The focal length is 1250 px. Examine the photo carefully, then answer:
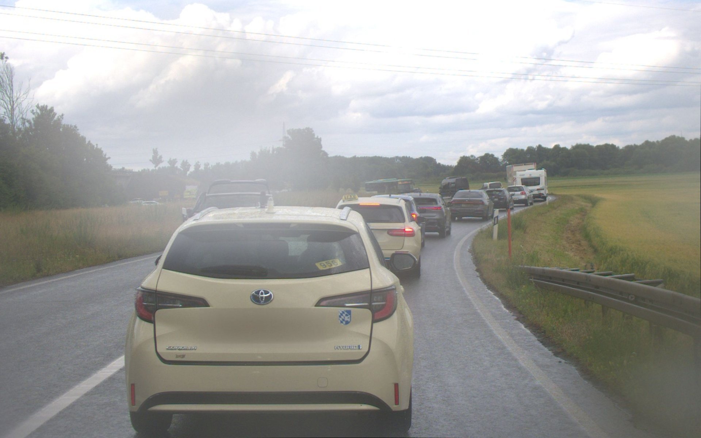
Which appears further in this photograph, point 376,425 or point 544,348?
point 544,348

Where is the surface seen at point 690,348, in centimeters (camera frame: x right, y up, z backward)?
(295, -115, -1080)

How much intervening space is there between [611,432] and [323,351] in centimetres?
233

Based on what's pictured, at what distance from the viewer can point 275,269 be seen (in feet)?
24.5

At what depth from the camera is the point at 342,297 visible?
6911 millimetres

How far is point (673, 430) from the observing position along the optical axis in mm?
7979

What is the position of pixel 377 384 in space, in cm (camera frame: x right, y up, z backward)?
(16, -93, -687)

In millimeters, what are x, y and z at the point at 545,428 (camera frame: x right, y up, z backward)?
(1333, -1436, -8439)

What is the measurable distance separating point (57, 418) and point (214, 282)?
2357 millimetres

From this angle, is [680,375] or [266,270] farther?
[680,375]

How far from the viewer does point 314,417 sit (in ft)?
22.3

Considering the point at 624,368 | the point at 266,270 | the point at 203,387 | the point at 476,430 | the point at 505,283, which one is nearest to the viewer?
the point at 203,387

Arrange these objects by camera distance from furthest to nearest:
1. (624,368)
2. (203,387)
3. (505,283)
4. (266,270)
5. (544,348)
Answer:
(505,283) → (544,348) → (624,368) → (266,270) → (203,387)

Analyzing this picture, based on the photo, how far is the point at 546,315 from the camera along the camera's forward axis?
1509 centimetres

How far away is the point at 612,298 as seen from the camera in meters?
12.7

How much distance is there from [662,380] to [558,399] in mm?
967

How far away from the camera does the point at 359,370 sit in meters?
6.81

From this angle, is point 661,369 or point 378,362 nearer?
point 378,362

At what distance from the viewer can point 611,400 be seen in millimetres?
9408

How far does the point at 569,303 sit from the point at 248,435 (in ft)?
30.1

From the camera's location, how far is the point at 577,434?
7.99m

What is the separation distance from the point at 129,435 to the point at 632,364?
4.59 meters

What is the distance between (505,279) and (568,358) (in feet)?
30.5
